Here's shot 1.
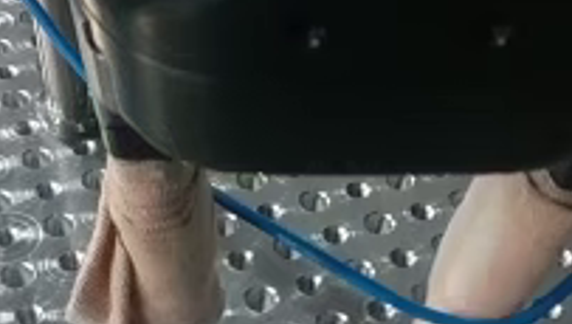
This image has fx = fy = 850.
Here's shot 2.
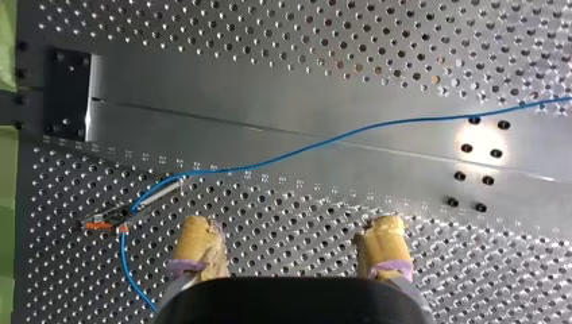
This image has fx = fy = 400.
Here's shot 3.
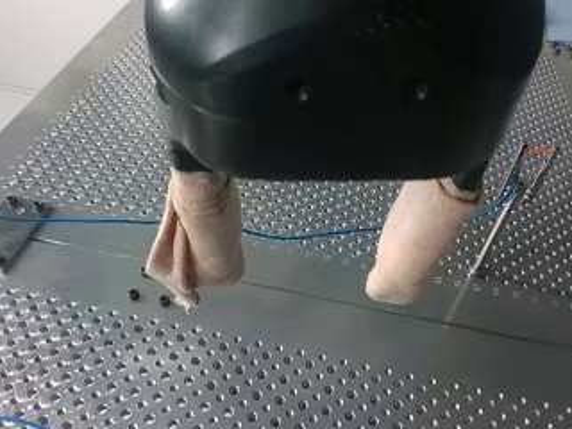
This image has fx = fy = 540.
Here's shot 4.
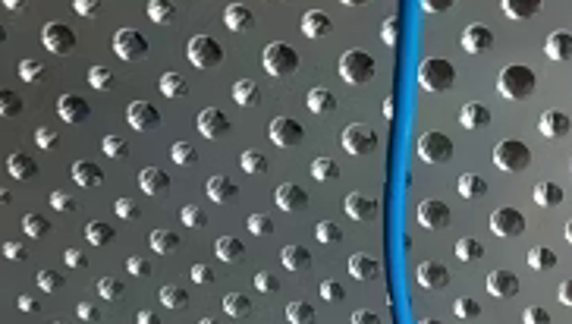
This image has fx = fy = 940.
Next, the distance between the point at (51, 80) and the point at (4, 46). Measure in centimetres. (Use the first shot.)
5.2 cm
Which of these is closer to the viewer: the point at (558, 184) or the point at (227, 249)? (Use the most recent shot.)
the point at (558, 184)
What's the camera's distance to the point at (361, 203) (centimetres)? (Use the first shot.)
25.0 cm
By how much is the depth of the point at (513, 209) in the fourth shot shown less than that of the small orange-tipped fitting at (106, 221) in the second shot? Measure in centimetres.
8.0 cm
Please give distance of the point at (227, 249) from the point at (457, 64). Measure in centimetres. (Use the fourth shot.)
9.3 cm
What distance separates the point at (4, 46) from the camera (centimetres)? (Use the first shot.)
29.4 cm
